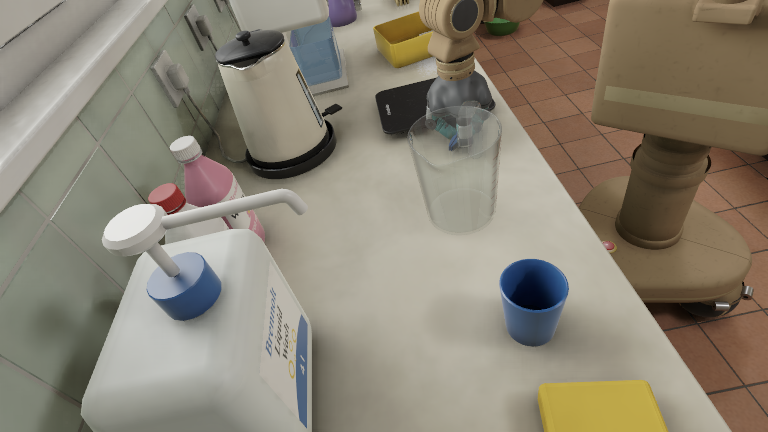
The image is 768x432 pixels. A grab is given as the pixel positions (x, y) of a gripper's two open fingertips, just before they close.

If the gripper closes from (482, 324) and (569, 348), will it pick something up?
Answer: No

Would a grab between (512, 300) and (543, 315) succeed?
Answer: No

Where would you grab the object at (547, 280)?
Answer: [[489, 295], [577, 307]]

